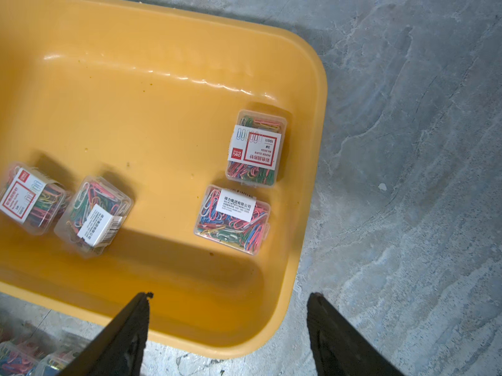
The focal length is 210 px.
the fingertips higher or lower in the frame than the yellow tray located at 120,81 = lower
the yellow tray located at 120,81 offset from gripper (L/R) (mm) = left: 130
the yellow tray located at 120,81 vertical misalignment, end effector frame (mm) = up: 79
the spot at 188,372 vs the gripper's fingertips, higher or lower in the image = lower
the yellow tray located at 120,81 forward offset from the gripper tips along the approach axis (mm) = 220
